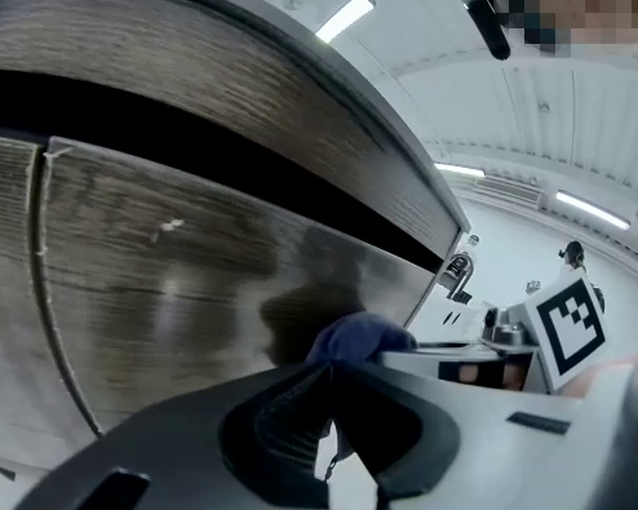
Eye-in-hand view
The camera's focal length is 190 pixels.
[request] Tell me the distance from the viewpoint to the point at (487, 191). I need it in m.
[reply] 3.165m, roughly.
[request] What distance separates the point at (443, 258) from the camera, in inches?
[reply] 9.6in, roughly.
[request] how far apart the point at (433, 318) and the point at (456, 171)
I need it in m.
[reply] Approximately 3.475m.
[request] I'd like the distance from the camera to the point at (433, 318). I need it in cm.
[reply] It's 105.9cm away.
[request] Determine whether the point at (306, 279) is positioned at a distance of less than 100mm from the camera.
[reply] No
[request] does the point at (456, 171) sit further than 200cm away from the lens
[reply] Yes
